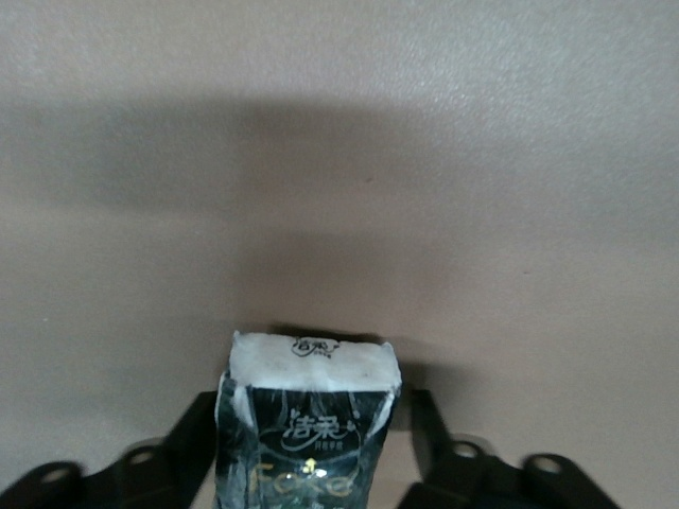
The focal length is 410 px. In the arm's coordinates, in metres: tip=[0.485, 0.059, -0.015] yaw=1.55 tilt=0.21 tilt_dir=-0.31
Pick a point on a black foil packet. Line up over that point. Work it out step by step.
Black foil packet: at (309, 419)
Where the gripper would land: (315, 405)
Offset right in the image ≈ 0.005 m
Offset up in the image ≈ 0.033 m (measured in the arm's xy plane; from this camera angle, the point appears below the landing spot)
Image right, in the arm's axes = (cos(yaw), sin(yaw)) = (cos(1.55), sin(1.55)) = (0.021, 1.000)
Image up, in the arm's axes = (-sin(yaw), cos(yaw)) = (-1.000, 0.021)
Move = offset right × image right + offset up × image up = 0.005 × (0.021, 1.000) + 0.033 × (-1.000, 0.021) = (-0.033, 0.006) m
Target = tip + move = (0.485, 0.059) + (-0.033, 0.006) = (0.452, 0.065) m
Length of the move = √((-0.033)² + 0.006²) = 0.034 m
Lined up before the move (within 0.02 m)? 0.034 ≥ 0.02, so no
